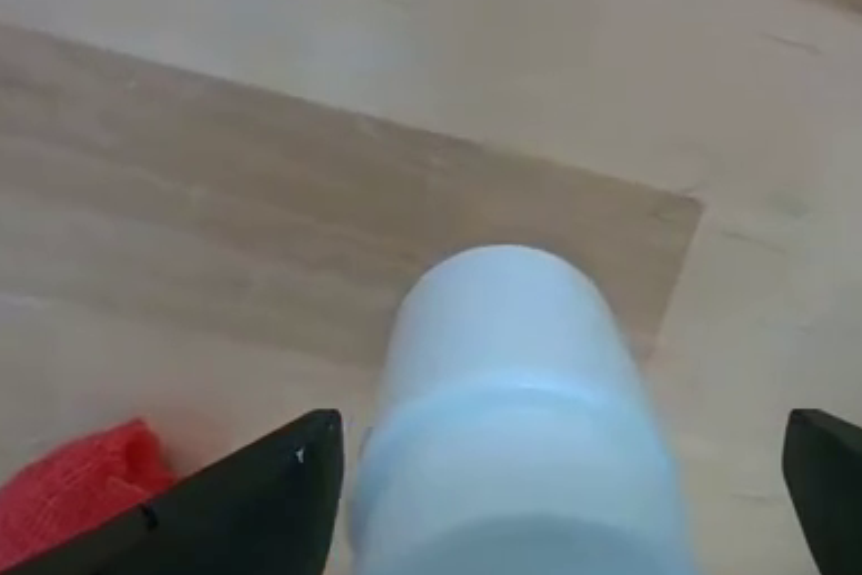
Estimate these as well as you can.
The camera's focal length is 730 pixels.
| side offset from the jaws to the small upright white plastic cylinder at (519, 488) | 0.01 m left |
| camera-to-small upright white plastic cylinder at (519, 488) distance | 0.07 m |
